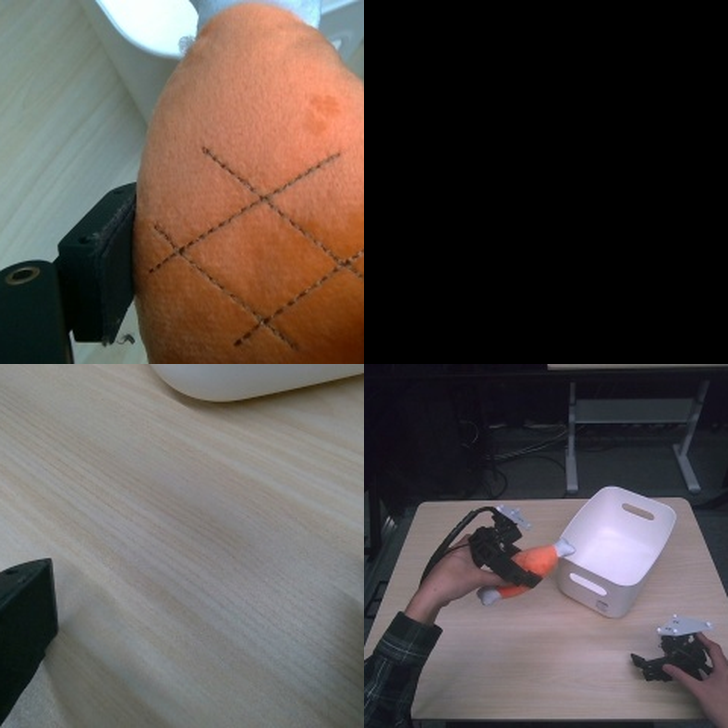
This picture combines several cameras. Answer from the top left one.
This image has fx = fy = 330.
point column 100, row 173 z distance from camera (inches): 11.5
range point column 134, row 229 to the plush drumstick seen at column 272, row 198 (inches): 1.4
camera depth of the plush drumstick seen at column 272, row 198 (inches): 2.6
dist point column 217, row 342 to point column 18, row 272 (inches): 1.7
